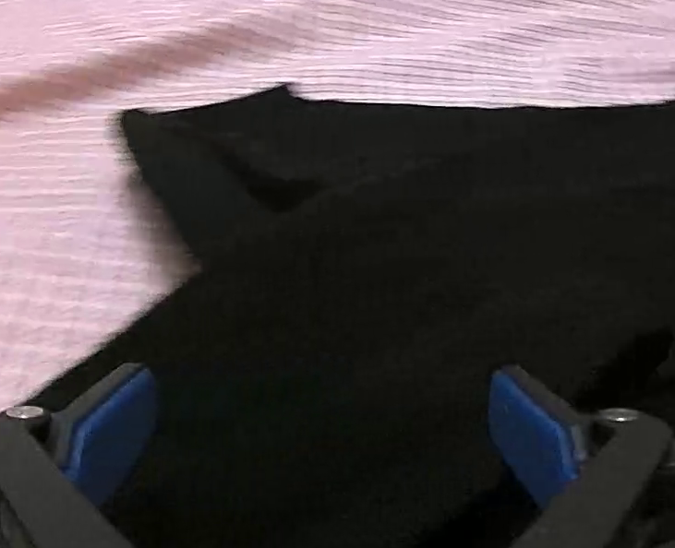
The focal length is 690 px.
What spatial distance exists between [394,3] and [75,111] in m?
0.231

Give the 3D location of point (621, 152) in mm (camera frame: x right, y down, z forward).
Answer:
(149, -62, 338)

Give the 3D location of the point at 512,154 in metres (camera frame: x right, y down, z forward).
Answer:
(0.088, -0.059, 0.338)

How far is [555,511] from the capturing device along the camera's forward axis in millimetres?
76

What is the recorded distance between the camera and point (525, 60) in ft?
1.373

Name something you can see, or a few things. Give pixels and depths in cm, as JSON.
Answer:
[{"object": "black garment", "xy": [555, 265], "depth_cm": 26.6}]

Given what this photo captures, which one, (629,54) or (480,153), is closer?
(480,153)

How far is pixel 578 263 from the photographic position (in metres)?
0.271

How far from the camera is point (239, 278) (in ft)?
0.765

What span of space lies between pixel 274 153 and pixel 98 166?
0.094m

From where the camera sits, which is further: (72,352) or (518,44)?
(518,44)

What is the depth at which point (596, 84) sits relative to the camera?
0.403 meters

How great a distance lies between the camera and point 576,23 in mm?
447

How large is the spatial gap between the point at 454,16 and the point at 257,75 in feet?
0.508

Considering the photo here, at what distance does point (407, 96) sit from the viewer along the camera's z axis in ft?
1.285

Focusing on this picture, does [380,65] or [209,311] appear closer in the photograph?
[209,311]

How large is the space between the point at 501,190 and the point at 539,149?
0.046 metres

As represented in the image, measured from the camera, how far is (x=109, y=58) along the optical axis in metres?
0.396
